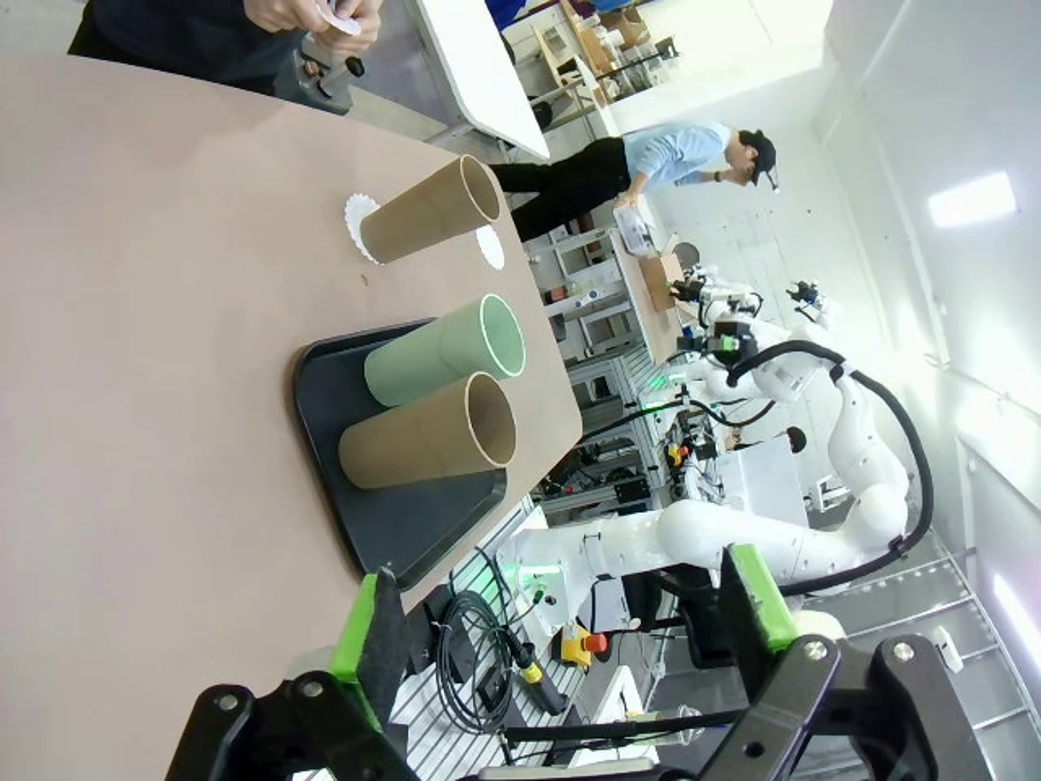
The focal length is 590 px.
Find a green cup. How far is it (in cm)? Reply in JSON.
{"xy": [479, 337], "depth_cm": 55.3}
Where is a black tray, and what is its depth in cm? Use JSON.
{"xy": [402, 527], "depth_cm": 61.4}
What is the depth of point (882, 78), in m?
3.32
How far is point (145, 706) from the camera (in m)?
0.30
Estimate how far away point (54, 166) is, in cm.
32.5
